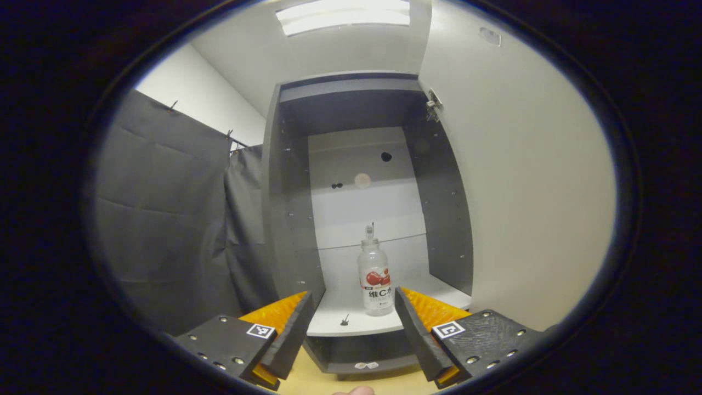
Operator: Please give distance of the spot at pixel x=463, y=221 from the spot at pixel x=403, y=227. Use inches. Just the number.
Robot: 10.9
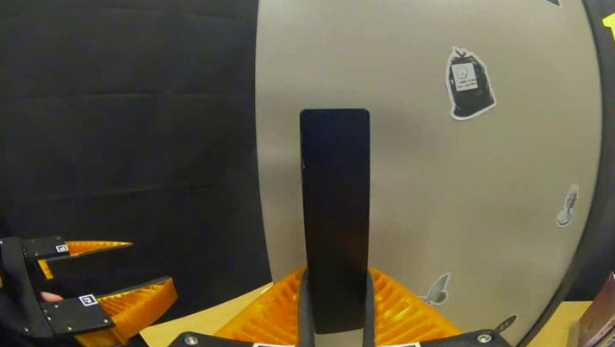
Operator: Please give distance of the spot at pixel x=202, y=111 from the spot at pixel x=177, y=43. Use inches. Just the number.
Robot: 7.7
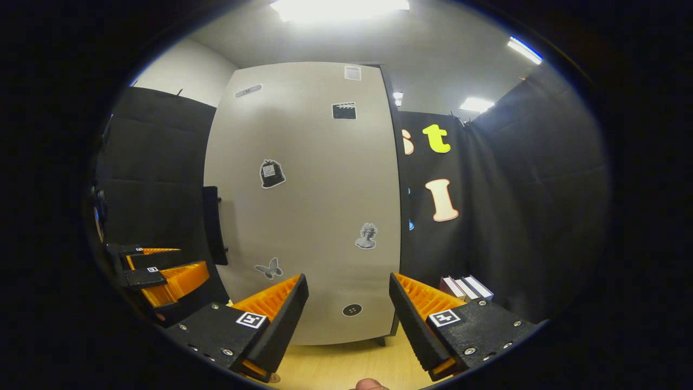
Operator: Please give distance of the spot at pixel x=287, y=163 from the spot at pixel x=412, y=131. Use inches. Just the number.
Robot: 44.5
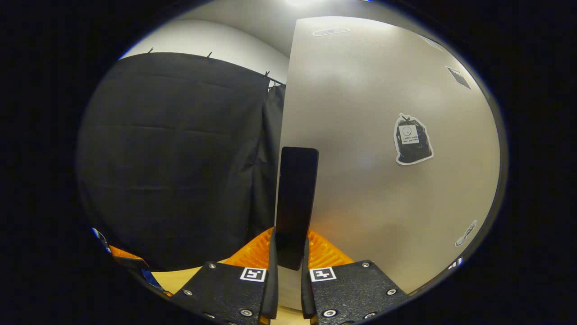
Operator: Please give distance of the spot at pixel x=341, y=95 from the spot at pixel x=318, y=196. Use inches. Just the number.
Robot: 5.5
